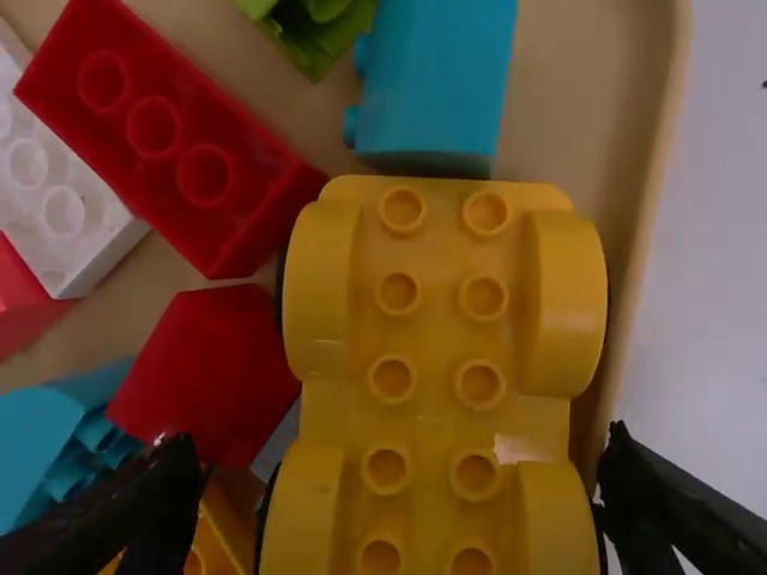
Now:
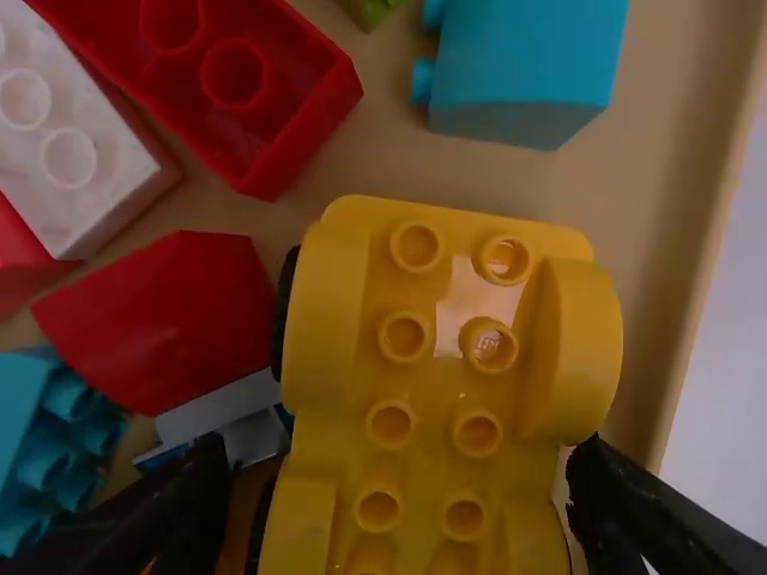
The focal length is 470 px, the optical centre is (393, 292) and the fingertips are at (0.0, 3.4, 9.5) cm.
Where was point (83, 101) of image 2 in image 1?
[72, 163]
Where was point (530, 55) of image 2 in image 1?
[433, 103]
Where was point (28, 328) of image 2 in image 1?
[44, 362]
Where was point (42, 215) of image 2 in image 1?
[44, 262]
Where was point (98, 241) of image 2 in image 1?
[93, 279]
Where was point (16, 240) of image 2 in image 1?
[22, 284]
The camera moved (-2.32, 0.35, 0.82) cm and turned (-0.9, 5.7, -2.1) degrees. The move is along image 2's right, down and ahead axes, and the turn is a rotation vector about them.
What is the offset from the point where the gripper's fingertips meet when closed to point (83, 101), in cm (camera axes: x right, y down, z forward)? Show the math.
In image 1: (72, 163)
Lens distortion: small
Corrected for the turn = (72, 163) rotated by (0.9, -5.7, 2.1) degrees = (2, 131)
Shift in x = 2 - 83 = -81 px
Pixels from centre = 2 - 393 = -391 px
Depth = (focal length · move right - pixels from centre · move ahead) / shift = (470 · (-2.32) - (-391) · 0.82) / (-81) = (-1090.4 - (-320.62)) / (-81) = -769.78 / (-81) = 9.5 cm
Right of the camera = (x - centre x) · depth / focal length = (83 - 393) · 9.5 / 470 = -6.3 cm
Down from the camera = (y - centre y) · depth / focal length = (101 - 292) · 9.5 / 470 = -3.9 cm
Offset = (right, down, depth) - fingertips = (-6.3, -3.9, 9.5) - (0.0, 3.4, 9.5) = (-6.3, -7.3, 0.0) cm
Would closing now pinch that exact spot? no
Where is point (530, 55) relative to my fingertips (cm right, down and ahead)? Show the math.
In image 1: (433, 103)
Lens distortion: small
Corrected for the turn = (433, 103) rotated by (0.9, -5.7, 2.1) degrees = (393, 96)
Shift in x = 393 - 530 = -137 px
Pixels from centre = 393 - 393 = 0 px
Depth = (focal length · move right - pixels from centre · move ahead) / shift = (470 · (-2.32) - 0 · 0.82) / (-137) = (-1090.4 - 0) / (-137) = -1090.4 / (-137) = 8.0 cm
Right of the camera = (x - centre x) · depth / focal length = (530 - 393) · 8.0 / 470 = 2.3 cm
Down from the camera = (y - centre y) · depth / focal length = (55 - 292) · 8.0 / 470 = -4.0 cm
Offset = (right, down, depth) - fingertips = (2.3, -4.0, 8.0) - (0.0, 3.4, 9.5) = (2.3, -7.4, -1.5) cm
Would closing now pinch that exact spot? no
